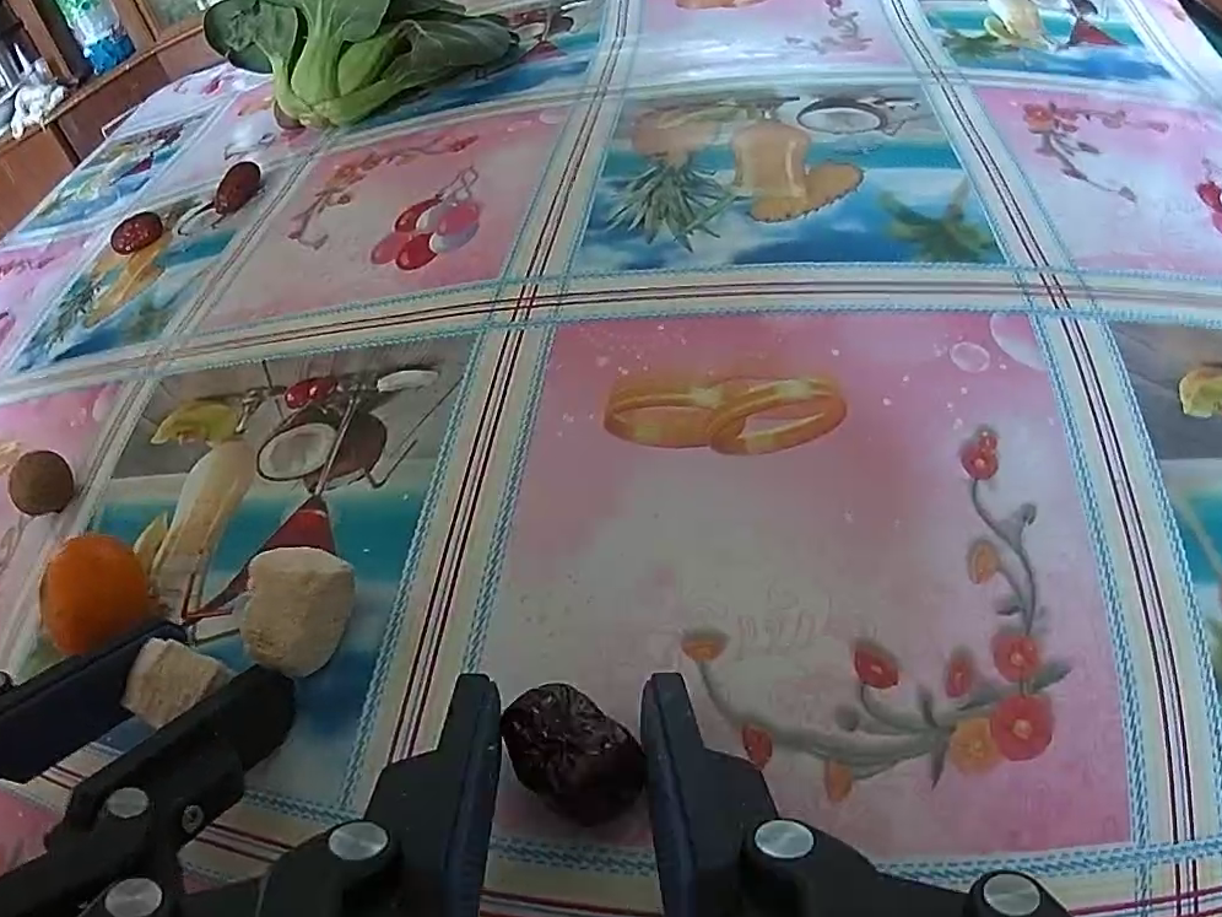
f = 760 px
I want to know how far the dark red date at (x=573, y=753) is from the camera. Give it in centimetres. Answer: 11.4 cm.
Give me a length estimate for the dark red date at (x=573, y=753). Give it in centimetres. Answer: 2.6 cm.
